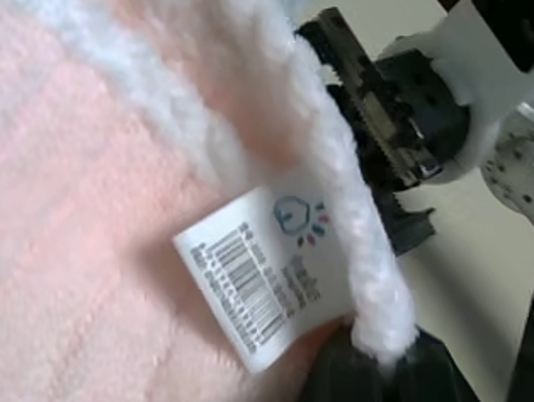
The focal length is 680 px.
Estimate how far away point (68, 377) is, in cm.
11.0
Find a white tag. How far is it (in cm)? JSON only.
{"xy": [267, 266], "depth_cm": 12.0}
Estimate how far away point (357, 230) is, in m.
0.11
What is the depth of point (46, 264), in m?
0.11
